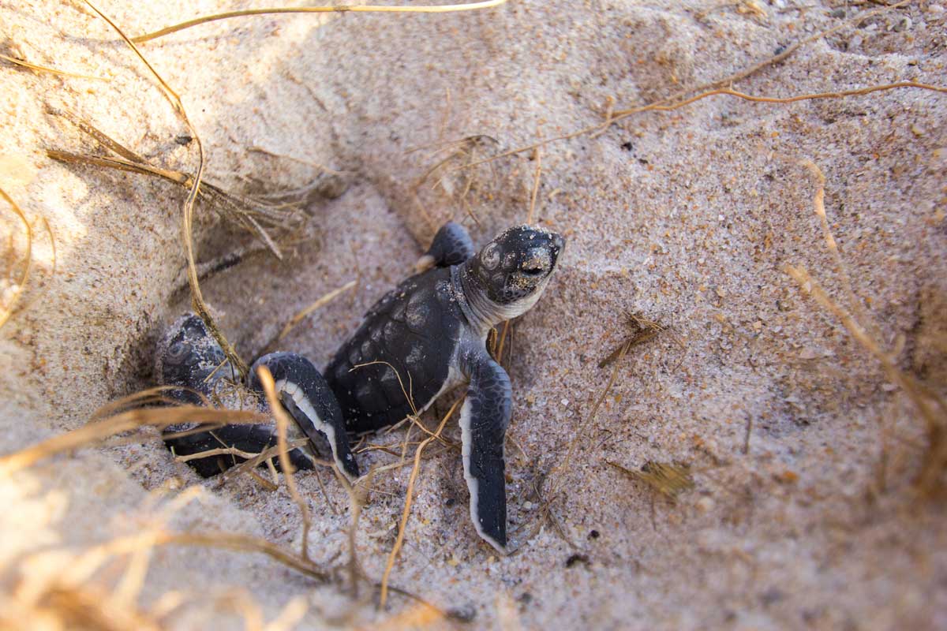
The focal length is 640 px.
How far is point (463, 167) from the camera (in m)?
0.168
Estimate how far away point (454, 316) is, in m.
0.157
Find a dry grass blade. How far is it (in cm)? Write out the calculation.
Location: (408, 503)
Opposite edges: (378, 606), (461, 397)
Size in the image = √((461 - 378)² + (606 - 397)²) = 225 px
True size ≈ 4.1 cm
Distance = focal length · true size / size in the image = 640 · 4.1 / 225 = 11.7 cm
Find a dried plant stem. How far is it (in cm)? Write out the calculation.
Location: (701, 96)
Opposite edges: (454, 169), (939, 85)
Size in the image = √((939 - 454)² + (169 - 85)²) = 492 px
True size ≈ 12.3 cm
Distance = focal length · true size / size in the image = 640 · 12.3 / 492 = 16.0 cm
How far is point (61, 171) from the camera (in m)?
0.132
